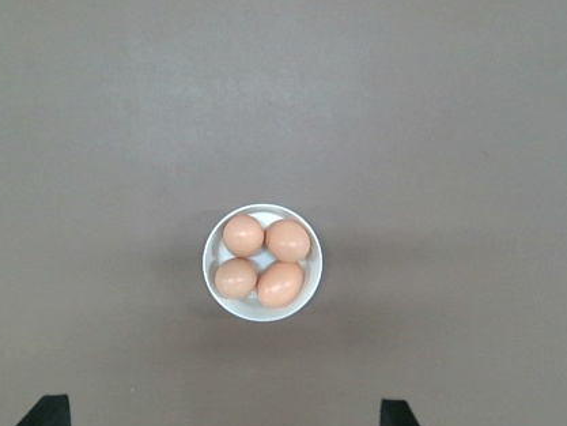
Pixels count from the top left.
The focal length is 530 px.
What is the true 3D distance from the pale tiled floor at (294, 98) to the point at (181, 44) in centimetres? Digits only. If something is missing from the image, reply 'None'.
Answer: None
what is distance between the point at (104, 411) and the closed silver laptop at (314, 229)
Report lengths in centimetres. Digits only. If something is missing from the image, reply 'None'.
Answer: None
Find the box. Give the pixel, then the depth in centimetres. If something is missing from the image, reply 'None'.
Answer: None
